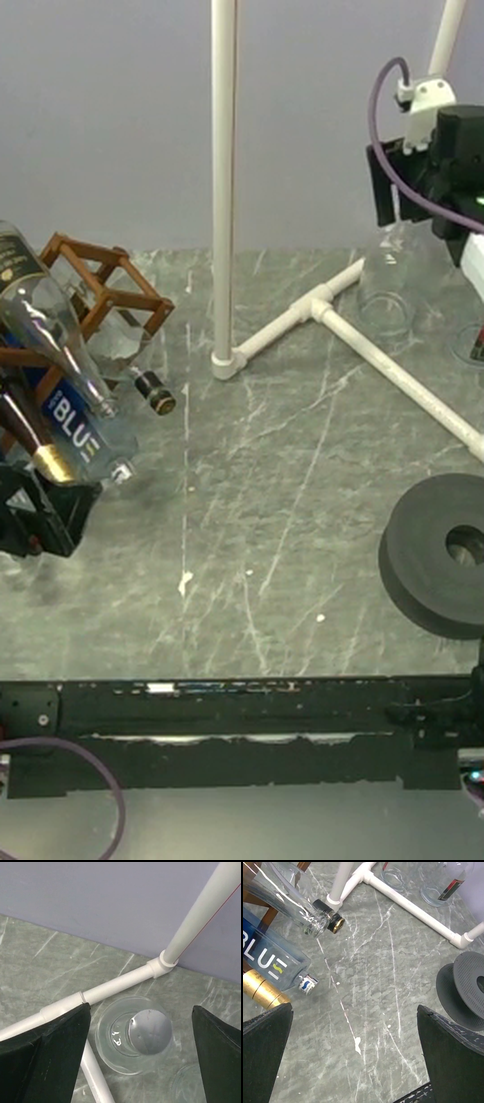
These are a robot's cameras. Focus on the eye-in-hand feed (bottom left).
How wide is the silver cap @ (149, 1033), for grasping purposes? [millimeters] 33 mm
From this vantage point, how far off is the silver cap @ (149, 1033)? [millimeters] 153 mm
